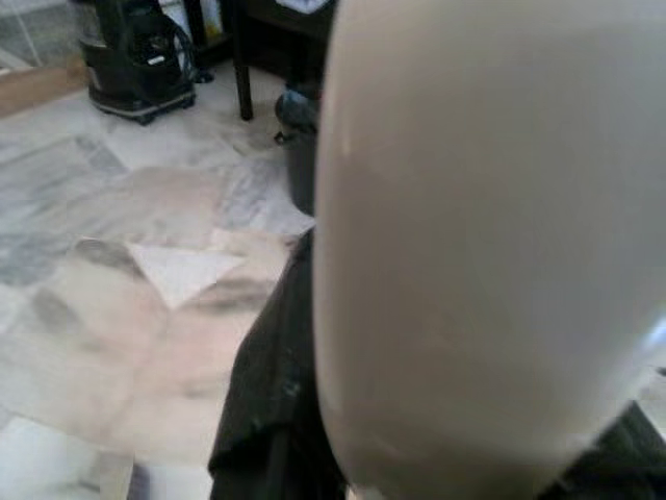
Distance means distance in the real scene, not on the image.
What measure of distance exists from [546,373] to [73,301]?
106.4 cm

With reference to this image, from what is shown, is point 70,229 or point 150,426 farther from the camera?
point 70,229

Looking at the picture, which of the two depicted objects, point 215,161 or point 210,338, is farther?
point 215,161

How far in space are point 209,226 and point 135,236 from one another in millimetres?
183

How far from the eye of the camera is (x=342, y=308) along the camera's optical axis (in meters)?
0.067

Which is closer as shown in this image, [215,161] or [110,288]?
[110,288]

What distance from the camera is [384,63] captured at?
2.39 inches

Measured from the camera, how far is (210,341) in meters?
0.883

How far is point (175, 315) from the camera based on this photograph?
3.020 feet

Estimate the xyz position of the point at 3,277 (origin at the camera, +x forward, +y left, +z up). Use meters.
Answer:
(0.962, 0.756, -0.078)

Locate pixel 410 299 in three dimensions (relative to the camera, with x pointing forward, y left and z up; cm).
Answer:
(6.5, -1.2, -0.9)

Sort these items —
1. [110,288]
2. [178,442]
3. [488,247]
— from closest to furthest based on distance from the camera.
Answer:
[488,247] → [178,442] → [110,288]

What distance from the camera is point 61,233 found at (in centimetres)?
106.1

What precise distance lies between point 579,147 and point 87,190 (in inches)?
52.66

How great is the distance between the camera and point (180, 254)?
1.036 metres

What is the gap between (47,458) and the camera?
0.727m

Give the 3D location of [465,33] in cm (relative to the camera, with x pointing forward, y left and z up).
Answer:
(5.7, -1.8, 2.9)

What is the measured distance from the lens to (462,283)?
0.062m

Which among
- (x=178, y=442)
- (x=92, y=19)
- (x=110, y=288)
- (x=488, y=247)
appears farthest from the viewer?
(x=92, y=19)

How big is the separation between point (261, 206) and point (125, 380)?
0.551m

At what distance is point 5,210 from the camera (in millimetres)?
1104

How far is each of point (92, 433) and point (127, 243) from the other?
1.510ft

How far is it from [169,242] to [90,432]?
46.1 centimetres
